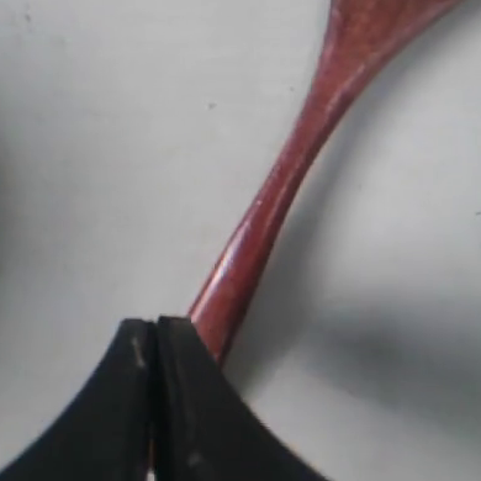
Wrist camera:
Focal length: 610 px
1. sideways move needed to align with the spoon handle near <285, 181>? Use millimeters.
30 millimeters to the right to line up with the spoon handle near <285, 181>.
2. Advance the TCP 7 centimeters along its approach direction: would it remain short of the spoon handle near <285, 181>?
No.
